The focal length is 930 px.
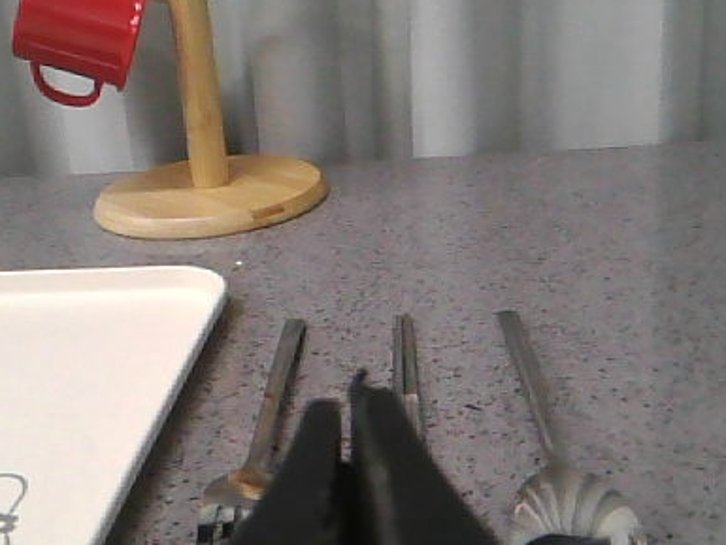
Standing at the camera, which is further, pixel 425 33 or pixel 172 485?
pixel 425 33

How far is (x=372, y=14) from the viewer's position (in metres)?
0.657

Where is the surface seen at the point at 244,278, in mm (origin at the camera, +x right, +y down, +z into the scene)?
(-61, 3, 476)

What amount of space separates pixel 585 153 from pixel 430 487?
0.593 metres

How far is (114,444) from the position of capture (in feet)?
1.099

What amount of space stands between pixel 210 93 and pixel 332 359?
25.3cm

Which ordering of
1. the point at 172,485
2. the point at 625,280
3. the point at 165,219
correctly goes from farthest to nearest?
1. the point at 165,219
2. the point at 625,280
3. the point at 172,485

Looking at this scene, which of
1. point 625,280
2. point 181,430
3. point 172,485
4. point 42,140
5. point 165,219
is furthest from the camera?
point 42,140

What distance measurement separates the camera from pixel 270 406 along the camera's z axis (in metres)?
0.351

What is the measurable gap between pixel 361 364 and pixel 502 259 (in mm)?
129

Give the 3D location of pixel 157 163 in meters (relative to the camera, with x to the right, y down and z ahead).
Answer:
(-0.156, -0.083, 0.696)

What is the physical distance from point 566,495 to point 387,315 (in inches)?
6.32

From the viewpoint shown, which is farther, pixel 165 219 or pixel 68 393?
pixel 165 219

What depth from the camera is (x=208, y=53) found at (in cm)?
56.8

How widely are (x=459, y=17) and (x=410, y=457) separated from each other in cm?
57.3

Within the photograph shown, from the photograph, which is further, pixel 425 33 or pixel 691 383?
pixel 425 33

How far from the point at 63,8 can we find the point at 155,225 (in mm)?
133

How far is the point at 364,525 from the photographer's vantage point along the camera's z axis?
3.57 inches

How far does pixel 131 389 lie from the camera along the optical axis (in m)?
0.371

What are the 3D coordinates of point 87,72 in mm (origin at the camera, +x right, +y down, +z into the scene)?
(-161, -117, 533)

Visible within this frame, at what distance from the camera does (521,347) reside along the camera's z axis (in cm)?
38.6

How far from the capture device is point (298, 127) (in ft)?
2.206

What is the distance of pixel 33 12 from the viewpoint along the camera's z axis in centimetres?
50.7
